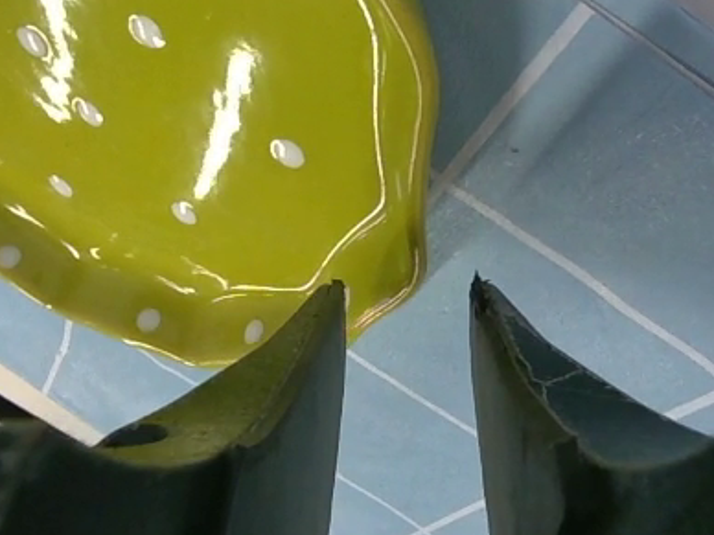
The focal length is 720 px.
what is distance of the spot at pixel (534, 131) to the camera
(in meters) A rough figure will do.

0.14

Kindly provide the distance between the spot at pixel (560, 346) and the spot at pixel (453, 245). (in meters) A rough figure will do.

0.04

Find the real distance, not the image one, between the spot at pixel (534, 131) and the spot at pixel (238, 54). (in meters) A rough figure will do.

0.06

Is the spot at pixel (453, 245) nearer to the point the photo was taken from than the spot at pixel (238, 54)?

no

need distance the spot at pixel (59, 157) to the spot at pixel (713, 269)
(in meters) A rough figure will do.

0.17

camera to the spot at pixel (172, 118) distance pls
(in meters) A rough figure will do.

0.17

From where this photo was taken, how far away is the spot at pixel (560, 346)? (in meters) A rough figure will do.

0.18

